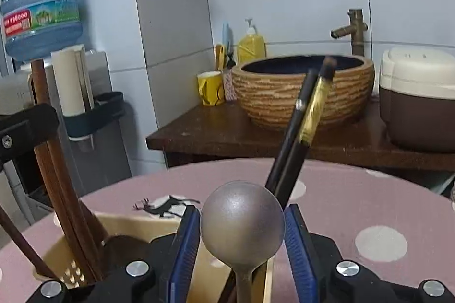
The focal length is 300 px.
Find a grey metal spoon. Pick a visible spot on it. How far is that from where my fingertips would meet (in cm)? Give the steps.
Where the fingertips would meet: pixel (244, 219), depth ~ 12.9 cm
Grey metal spoon: pixel (242, 216), depth ~ 11.9 cm
Ahead = object depth - fingertip depth = 11.9 - 12.9 = -1.0 cm
Right of the fingertips ~ -0.1 cm
Down from the fingertips ~ -0.4 cm
Total distance = sqrt(ahead**2 + right**2 + down**2) = sqrt((-1.0)**2 + (-0.1)**2 + (-0.4)**2) = 1.1 cm
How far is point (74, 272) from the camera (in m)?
0.17
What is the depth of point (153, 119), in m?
0.85
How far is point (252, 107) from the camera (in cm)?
71.5
